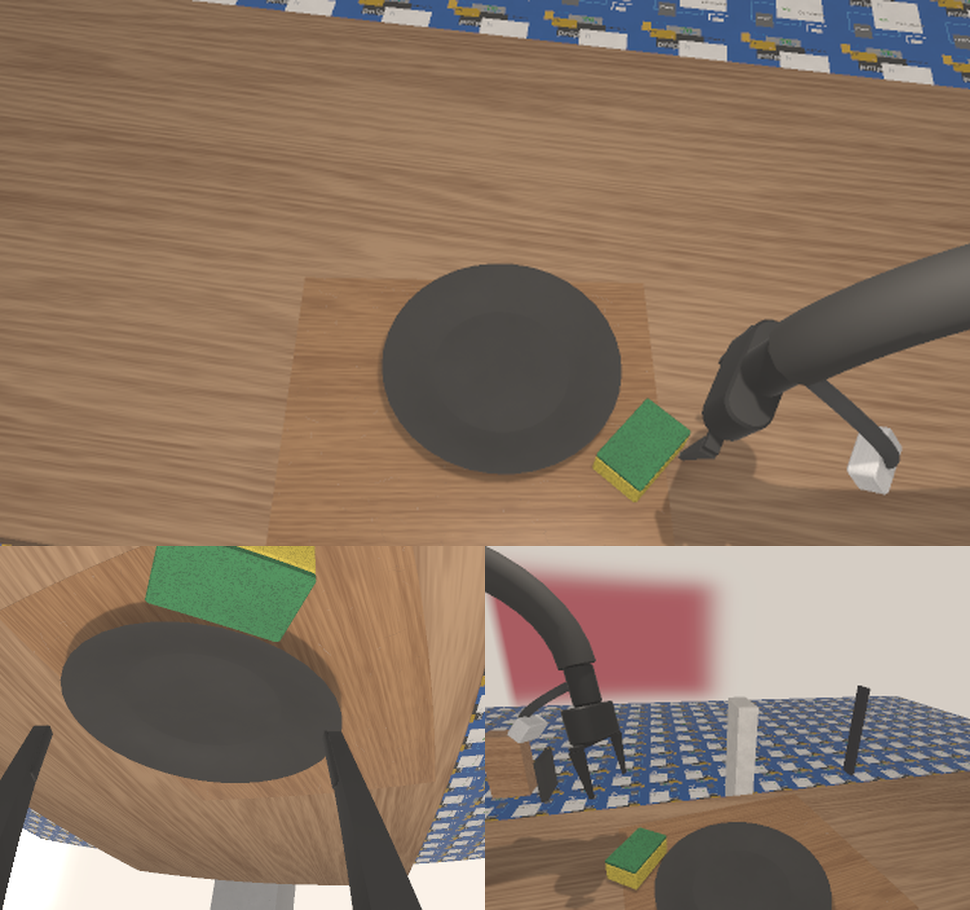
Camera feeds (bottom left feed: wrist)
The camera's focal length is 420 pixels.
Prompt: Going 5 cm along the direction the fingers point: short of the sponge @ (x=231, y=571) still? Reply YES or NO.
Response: YES.

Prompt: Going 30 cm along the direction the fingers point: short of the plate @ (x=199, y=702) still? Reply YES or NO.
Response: NO.

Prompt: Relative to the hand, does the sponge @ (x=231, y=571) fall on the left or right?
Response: right

